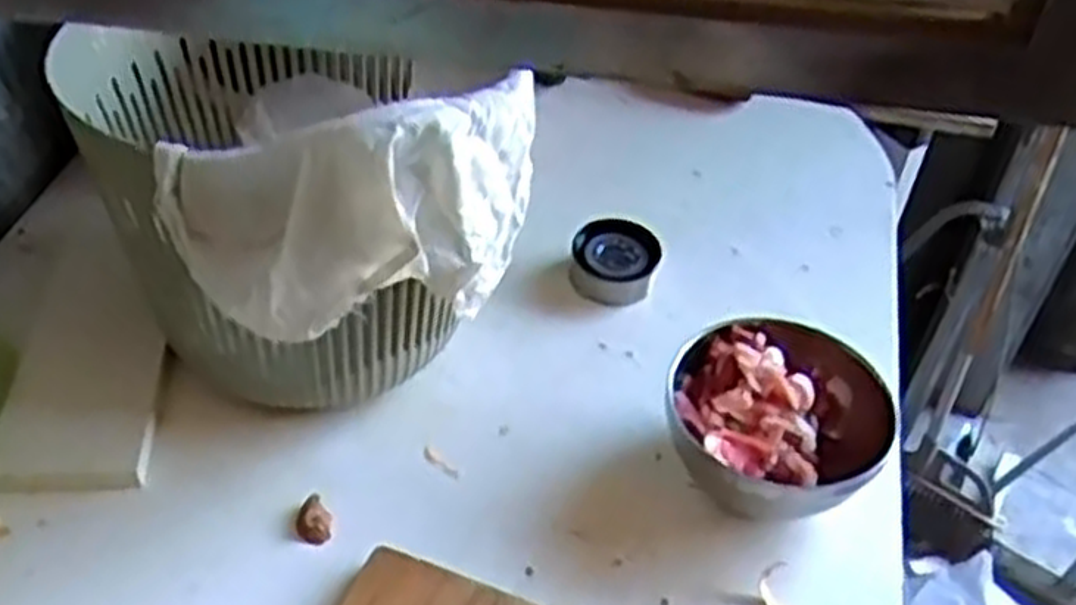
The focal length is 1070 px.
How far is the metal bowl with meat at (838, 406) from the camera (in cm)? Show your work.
Edges: (667, 418), (898, 418)
True size ≈ 14.7 cm
Apparent size = 898 − 667 = 231 px
Distance from the camera = focal length × true size / apparent size = 1070 × 14.7 / 231 = 68.1 cm
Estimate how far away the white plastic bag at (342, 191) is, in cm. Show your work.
Edges: (152, 203), (533, 169)
True size ≈ 21.4 cm
Apparent size = √((533 − 152)² + (203 − 169)²) = 383 px
Distance from the camera = focal length × true size / apparent size = 1070 × 21.4 / 383 = 59.8 cm
